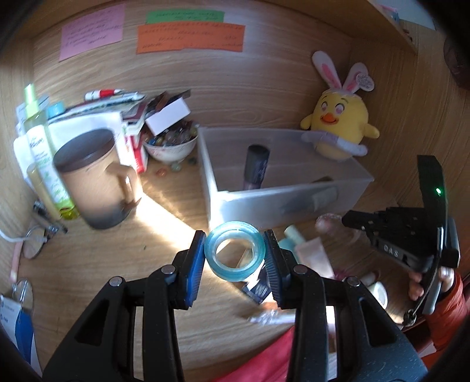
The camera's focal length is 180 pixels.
Camera-to-spot at <296, 96> range? Reply in plain English.

Along the camera's viewing axis, the spot at <296, 96> is 394 mm out.

The brown lidded mug located at <94, 176> — depth? Reply in plain English.

The brown lidded mug located at <94, 176> has a depth from the camera of 149 mm.

How far away does the yellow plush chick located at <337, 123> sit from the point where this was shot? Reply in plain English.

The yellow plush chick located at <337, 123> lies at roughly 330 mm from the camera.

Please report the distance between the lens and the dark tube located at <254, 167>. Reply in plain English.

Along the camera's viewing axis, the dark tube located at <254, 167> is 207 mm out.

Find the depth of the spot at <186, 338>. Reply in plain English.

Seen from the camera, the spot at <186, 338> lies at a depth of 123 mm.

Determine whether the spot at <283, 146> is positioned at a distance of less than 200 mm from the camera. (yes/no)

no

Now determine: the spot at <257, 164> or the spot at <160, 104>, which is farther from the camera? Reply in plain English.

Of the spot at <257, 164> and the spot at <160, 104>, the camera is farther from the spot at <160, 104>.

Length of the straight line joining the yellow plush chick located at <337, 123> and the brown lidded mug located at <94, 176>? Reply in plain English.

The yellow plush chick located at <337, 123> and the brown lidded mug located at <94, 176> are 436 mm apart.

